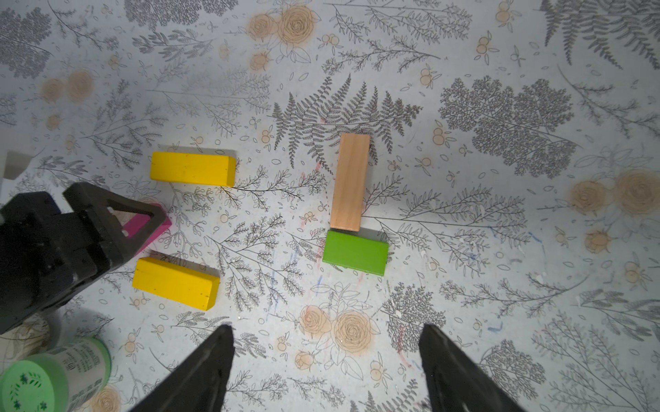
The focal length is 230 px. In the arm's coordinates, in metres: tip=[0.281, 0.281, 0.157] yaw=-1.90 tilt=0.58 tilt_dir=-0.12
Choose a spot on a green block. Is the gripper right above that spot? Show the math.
Green block: pixel (358, 253)
Where the gripper would land: (347, 274)
Offset right in the image ≈ 0.012 m
Offset up in the image ≈ 0.021 m
Image right, in the arm's axes = (cos(yaw), sin(yaw)) = (cos(-1.90), sin(-1.90)) = (-0.323, -0.946)
Image up, in the arm's axes = (-sin(yaw), cos(yaw)) = (0.946, -0.323)
Move = offset right × image right + offset up × image up = 0.012 × (-0.323, -0.946) + 0.021 × (0.946, -0.323) = (0.016, -0.018) m
Goal = tip + move = (0.281, 0.281) + (0.016, -0.018) = (0.297, 0.263) m
Distance to move = √(0.016² + (-0.018)²) = 0.024 m
Lined up (within 0.02 m)? 0.024 ≥ 0.02, so no
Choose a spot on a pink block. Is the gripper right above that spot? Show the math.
Pink block: pixel (138, 218)
Where the gripper would land: (347, 274)
Offset right in the image ≈ -0.203 m
Offset up in the image ≈ 0.051 m
Image right, in the arm's axes = (cos(yaw), sin(yaw)) = (cos(-1.90), sin(-1.90)) = (-0.323, -0.946)
Image up, in the arm's axes = (-sin(yaw), cos(yaw)) = (0.946, -0.323)
Move = offset right × image right + offset up × image up = -0.203 × (-0.323, -0.946) + 0.051 × (0.946, -0.323) = (0.114, 0.176) m
Goal = tip + move = (0.281, 0.281) + (0.114, 0.176) = (0.395, 0.457) m
Distance to move = √(0.114² + 0.176²) = 0.210 m
Lined up (within 0.02 m)? 0.210 ≥ 0.02, so no
